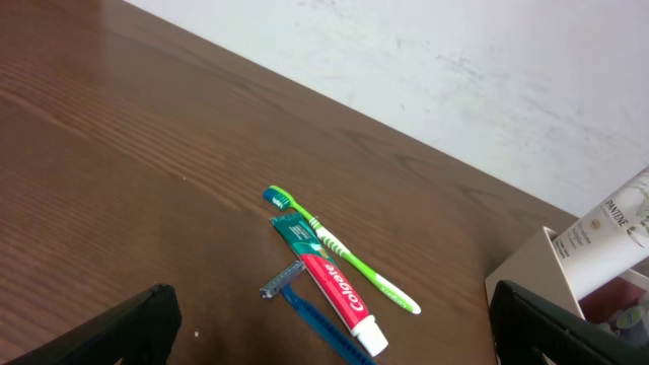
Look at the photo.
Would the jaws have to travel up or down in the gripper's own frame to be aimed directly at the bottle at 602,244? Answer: down
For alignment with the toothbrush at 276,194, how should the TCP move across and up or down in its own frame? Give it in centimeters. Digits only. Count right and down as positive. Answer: -5.1, 8.4
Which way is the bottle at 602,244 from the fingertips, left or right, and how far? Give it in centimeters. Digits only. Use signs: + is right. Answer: 21.7
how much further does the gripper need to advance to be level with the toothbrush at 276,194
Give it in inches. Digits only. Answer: 8.8
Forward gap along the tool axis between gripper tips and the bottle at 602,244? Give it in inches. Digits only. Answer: 5.5
